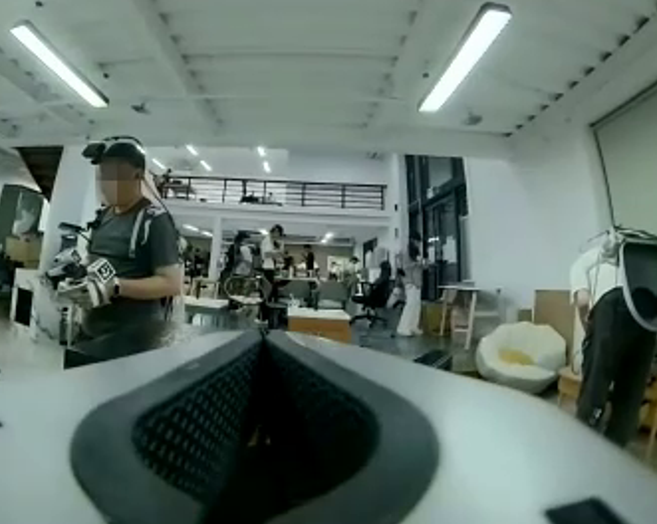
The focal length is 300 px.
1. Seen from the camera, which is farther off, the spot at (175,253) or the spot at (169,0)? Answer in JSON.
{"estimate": "spot at (169,0)"}
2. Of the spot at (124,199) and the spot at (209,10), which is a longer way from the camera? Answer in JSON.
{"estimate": "spot at (209,10)"}
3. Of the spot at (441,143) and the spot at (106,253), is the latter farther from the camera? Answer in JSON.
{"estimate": false}
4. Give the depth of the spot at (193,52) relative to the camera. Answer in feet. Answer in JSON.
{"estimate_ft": 6.3}
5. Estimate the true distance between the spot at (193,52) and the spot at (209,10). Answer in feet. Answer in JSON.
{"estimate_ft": 1.7}
